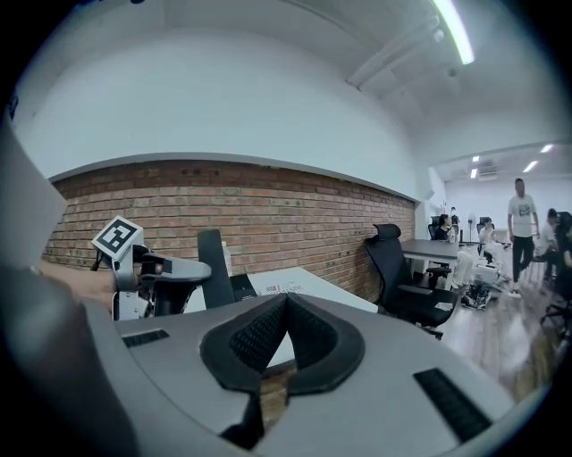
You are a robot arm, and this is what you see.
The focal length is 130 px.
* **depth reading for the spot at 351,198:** 117.6 centimeters
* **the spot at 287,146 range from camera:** 75.2 centimeters
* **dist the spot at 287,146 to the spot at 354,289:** 139.9 centimeters
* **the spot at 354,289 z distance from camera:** 122.3 centimeters
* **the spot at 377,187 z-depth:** 125.4 centimeters
